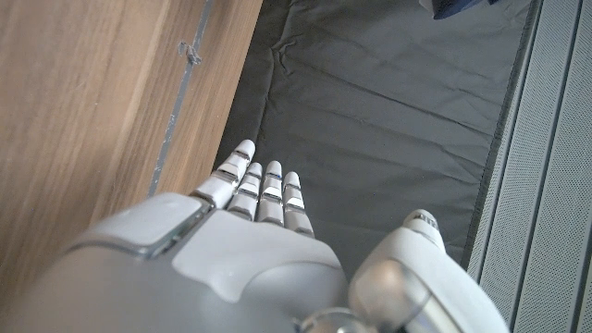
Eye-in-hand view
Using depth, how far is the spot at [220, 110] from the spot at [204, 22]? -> 7.4 inches
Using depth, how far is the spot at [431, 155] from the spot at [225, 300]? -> 29.0 inches
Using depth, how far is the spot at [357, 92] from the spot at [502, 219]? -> 48.5 inches
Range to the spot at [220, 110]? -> 17.9 inches
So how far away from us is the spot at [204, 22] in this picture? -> 11.1 inches
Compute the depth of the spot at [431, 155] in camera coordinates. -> 25.3 inches
